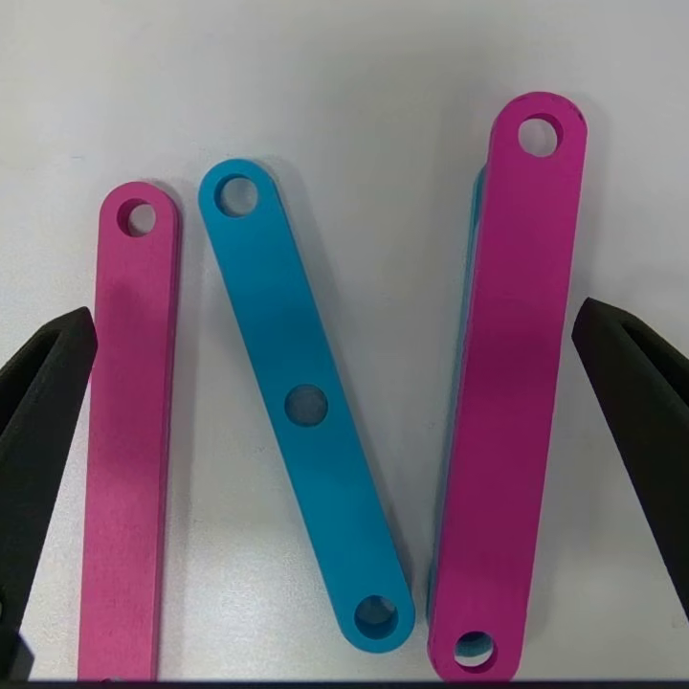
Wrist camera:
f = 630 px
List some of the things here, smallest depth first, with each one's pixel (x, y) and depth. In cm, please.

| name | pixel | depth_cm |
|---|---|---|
| magenta plastic strip | [518, 289] | 13.3 |
| blue plastic strip | [276, 311] | 14.2 |
| magenta plastic strip | [138, 259] | 14.3 |

